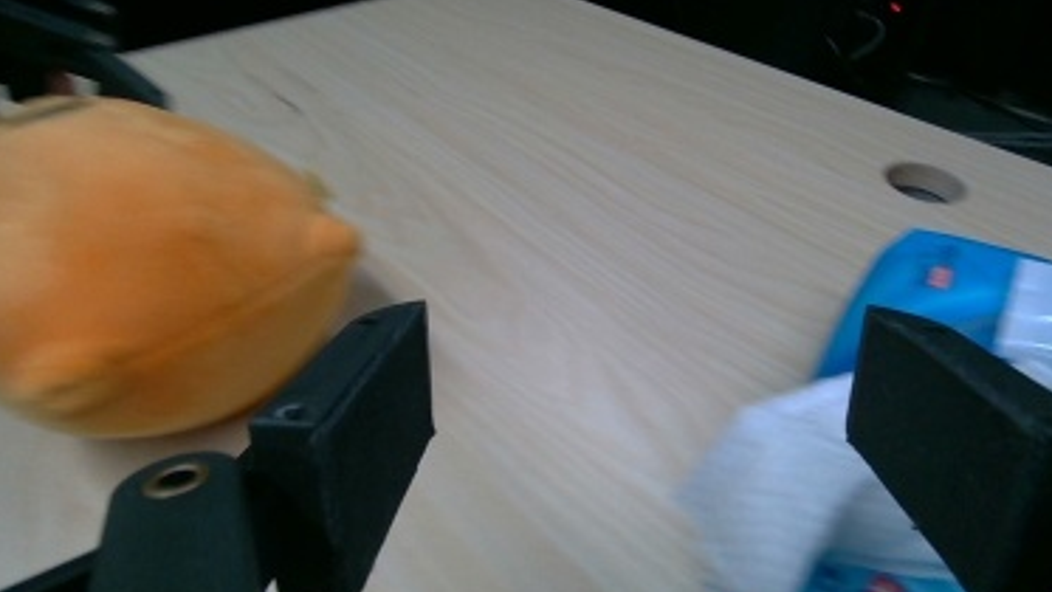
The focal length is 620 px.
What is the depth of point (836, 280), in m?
0.32
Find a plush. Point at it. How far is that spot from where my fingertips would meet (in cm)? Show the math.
Where the fingertips would meet: pixel (629, 328), depth ≈ 11.2 cm
Plush: pixel (170, 249), depth ≈ 18.3 cm
Forward = object depth − fingertip depth = 18.3 − 11.2 = 7.1 cm
Right of the fingertips ≈ -13.2 cm
Down from the fingertips ≈ -2.0 cm
Straight-line distance = √(forward² + right² + down²) = √(7.1² + (-13.2)² + (-2.0)²) = 15.1 cm
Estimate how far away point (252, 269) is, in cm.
19.7
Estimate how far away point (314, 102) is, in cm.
46.0
